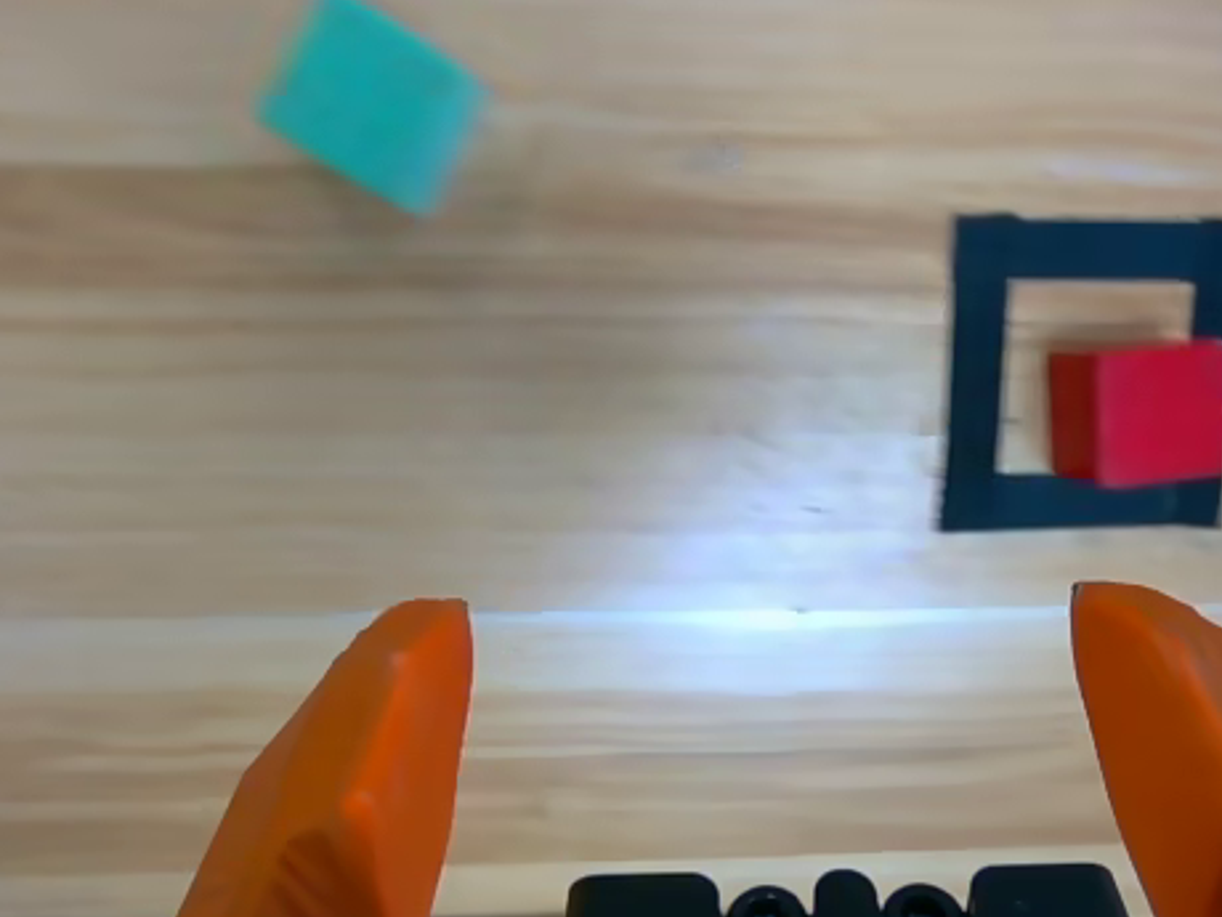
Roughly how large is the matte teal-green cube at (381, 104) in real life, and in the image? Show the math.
True size: about 5.0 cm
Endpoints: (292, 52), (459, 150)
Size in the image = sqrt((459 - 292)^2 + (150 - 52)^2) = 194 px
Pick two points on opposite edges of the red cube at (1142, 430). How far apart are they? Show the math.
True size: about 4.1 cm
Endpoints: (1136, 347), (1147, 485)
Size in the image = sqrt((1147 - 1136)^2 + (485 - 347)^2) = 138 px
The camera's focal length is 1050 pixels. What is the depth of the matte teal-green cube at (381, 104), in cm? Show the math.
Distance from the camera = focal length * true size / size in the image = 1050 * 5.0 / 194 = 27.1 cm
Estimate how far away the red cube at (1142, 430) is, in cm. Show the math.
Distance from the camera = focal length * true size / size in the image = 1050 * 4.1 / 138 = 31.2 cm
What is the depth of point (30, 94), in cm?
30.3
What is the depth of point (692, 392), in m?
0.338
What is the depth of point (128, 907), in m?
0.362
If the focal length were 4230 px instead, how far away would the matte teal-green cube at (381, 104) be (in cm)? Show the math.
Distance from the camera = focal length * true size / size in the image = 4230 * 5.0 / 194 = 109.0 cm
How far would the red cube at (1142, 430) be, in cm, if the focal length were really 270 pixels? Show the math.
Distance from the camera = focal length * true size / size in the image = 270 * 4.1 / 138 = 8.0 cm
